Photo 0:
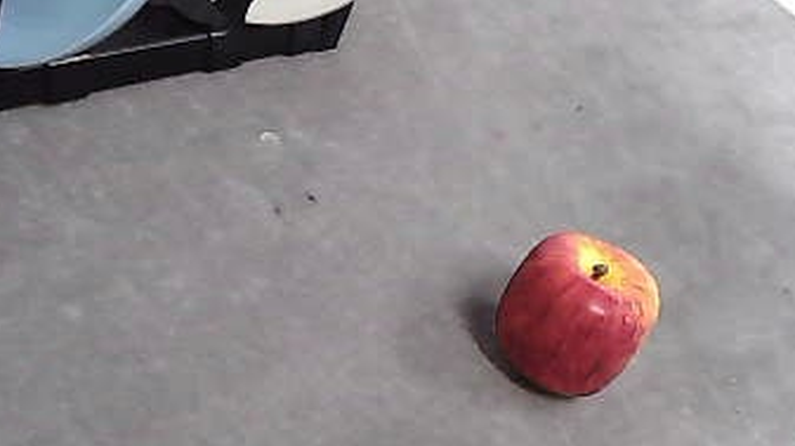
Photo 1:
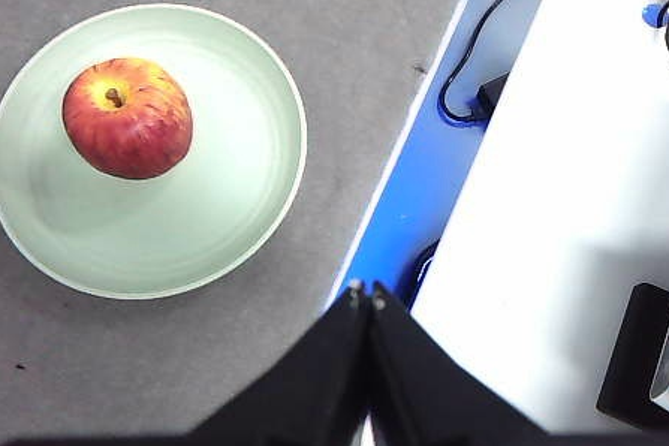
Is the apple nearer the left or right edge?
Left.
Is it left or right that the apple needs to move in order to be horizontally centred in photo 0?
Left.
